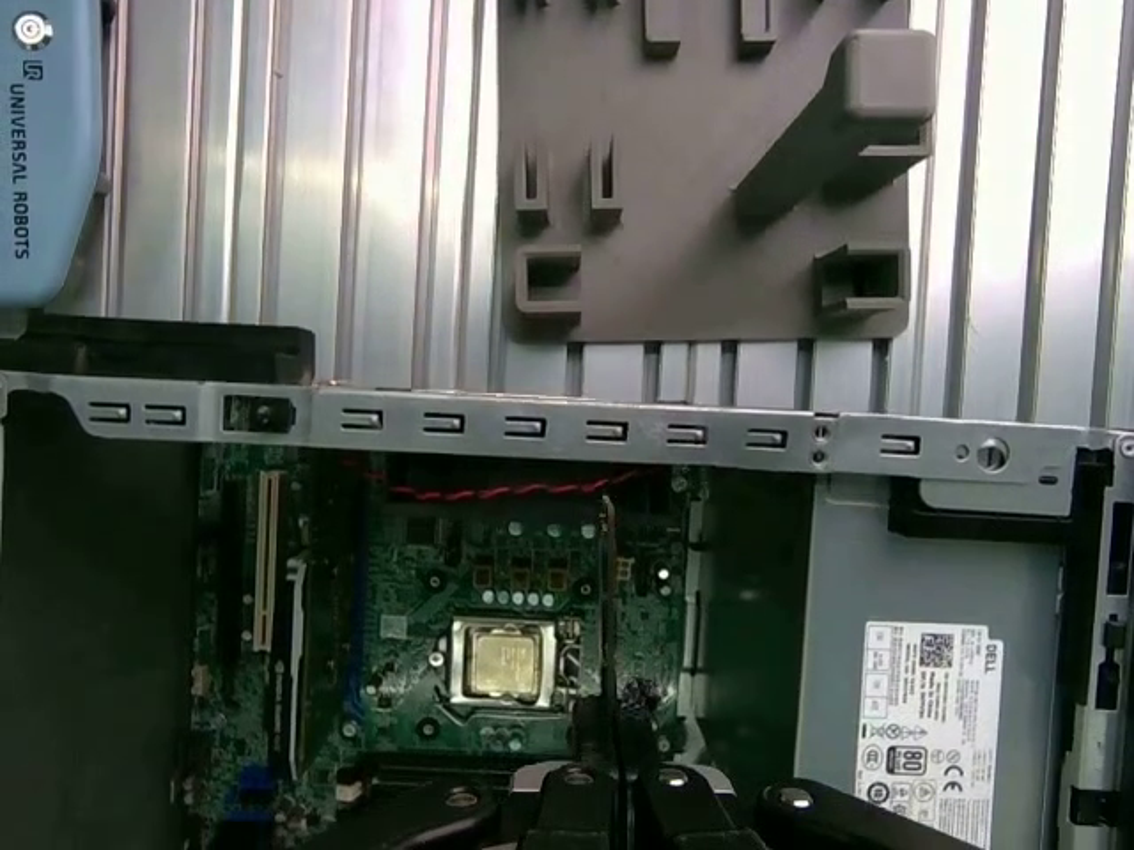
> If this image had been mistakenly mirrored left-to-right, on which side of the grey holder block at pixel <860, 278> would the processor socket appear, left or right?
right
> If the processor socket is towed to the right on screen, is it being pulled toward the grey holder block at pixel <860, 278>?
yes
> Which side of the photo, top or bottom, should a crop start from so that the grey holder block at pixel <860, 278> disappears before the processor socket?
top
